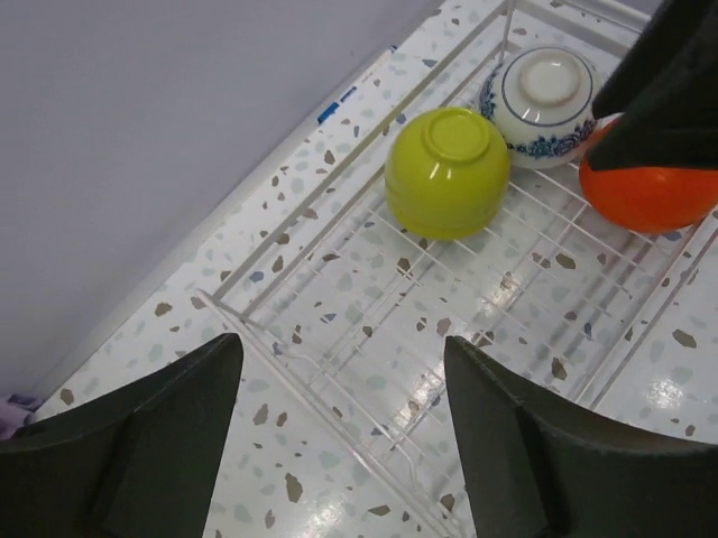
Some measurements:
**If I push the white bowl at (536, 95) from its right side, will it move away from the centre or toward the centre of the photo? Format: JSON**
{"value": "toward the centre"}

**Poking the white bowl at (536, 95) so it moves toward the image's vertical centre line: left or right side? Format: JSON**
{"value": "right"}

